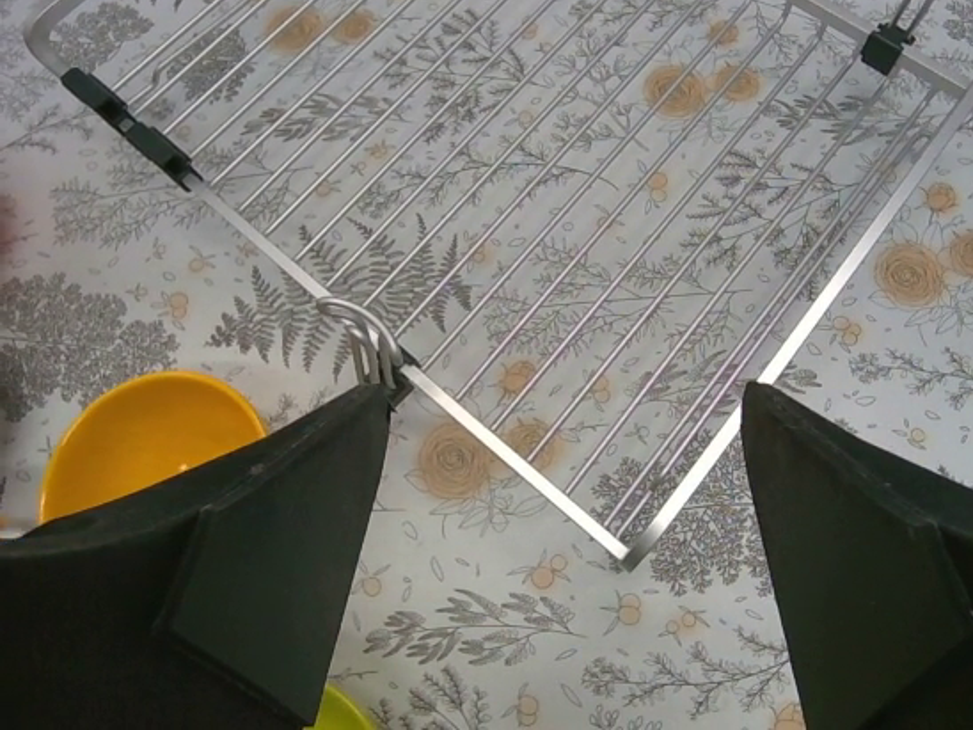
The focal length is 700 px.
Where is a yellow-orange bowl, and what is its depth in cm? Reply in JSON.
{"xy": [164, 423], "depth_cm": 35.1}
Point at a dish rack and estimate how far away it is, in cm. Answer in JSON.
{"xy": [577, 160], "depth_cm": 43.2}
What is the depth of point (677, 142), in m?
0.425
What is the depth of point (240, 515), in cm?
8.5
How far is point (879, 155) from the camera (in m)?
0.425
